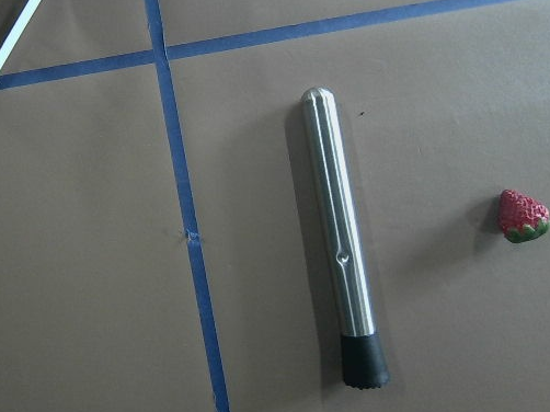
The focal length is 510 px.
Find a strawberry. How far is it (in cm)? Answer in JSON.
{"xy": [525, 217], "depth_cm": 34.3}
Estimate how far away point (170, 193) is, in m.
0.367
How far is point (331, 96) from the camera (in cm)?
35.3
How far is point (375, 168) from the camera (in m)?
0.368
